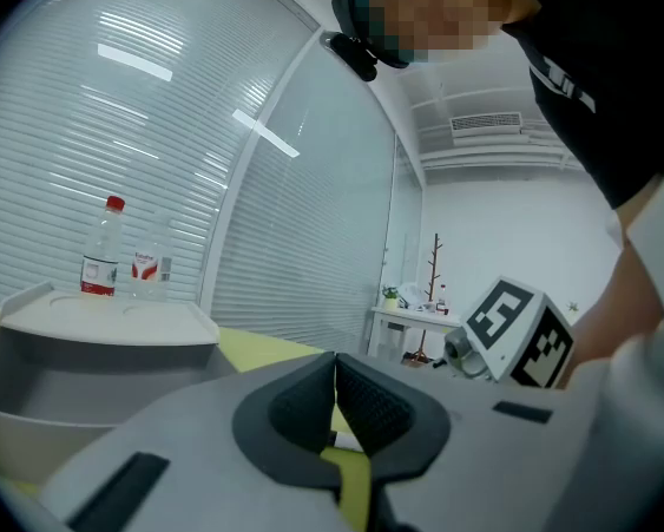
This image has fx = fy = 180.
Does the point at [468, 221] appear closer to the camera than the point at [260, 181] in this picture? Write 1 for yes and 0 for no. 0
Which object, the point at [402, 327] or the point at [314, 112], has more distance to the camera? The point at [402, 327] is further.
From where this photo was taken, how far away is the point at [362, 118]? About 1024 millimeters from the camera.
